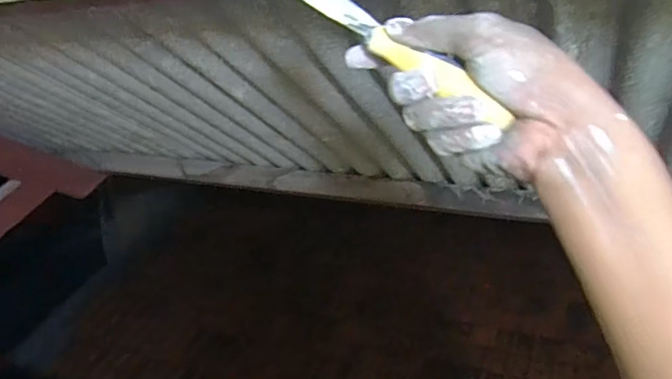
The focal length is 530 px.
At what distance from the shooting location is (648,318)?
10.42 inches

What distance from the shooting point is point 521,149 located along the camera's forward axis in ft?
0.918

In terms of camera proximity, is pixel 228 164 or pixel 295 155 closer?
pixel 295 155

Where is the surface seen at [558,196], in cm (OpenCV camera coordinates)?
(12.1, 0.4, 28.2)

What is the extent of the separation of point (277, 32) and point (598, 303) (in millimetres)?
539

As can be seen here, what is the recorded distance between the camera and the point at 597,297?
28.4 cm

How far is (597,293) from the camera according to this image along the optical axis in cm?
28.2

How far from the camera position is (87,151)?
1.643 m

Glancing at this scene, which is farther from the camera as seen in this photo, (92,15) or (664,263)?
(92,15)

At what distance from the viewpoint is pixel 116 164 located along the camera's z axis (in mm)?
1586

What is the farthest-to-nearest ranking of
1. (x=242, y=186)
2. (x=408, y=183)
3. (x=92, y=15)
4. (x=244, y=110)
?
1. (x=242, y=186)
2. (x=408, y=183)
3. (x=244, y=110)
4. (x=92, y=15)

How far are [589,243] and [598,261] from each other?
1.0cm

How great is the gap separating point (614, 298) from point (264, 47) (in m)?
0.574

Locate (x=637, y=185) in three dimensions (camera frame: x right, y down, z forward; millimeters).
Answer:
(152, -2, 261)

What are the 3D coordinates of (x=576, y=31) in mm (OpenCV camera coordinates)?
(252, -165, 539)

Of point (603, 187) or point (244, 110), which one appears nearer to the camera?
point (603, 187)

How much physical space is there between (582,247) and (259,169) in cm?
118.0

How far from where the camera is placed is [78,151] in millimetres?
1644

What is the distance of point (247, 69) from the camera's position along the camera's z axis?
0.837 metres

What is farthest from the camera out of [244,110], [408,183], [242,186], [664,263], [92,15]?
[242,186]

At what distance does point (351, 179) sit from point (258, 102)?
413 millimetres

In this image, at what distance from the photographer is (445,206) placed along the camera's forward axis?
1.177m

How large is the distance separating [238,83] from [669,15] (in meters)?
0.623
